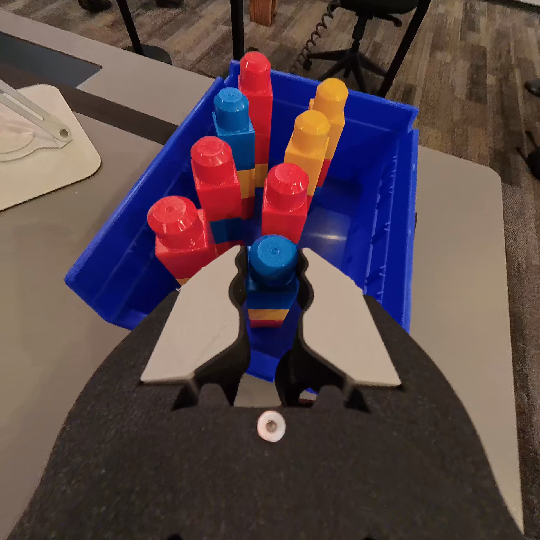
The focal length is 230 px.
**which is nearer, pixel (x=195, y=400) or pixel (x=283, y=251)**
Pixel (x=195, y=400)

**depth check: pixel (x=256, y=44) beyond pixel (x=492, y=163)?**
Yes

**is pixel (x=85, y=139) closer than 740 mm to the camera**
Yes

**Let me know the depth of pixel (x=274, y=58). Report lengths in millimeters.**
1801 mm

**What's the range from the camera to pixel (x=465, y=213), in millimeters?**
321 mm

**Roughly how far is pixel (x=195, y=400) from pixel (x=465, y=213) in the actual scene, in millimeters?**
411 mm

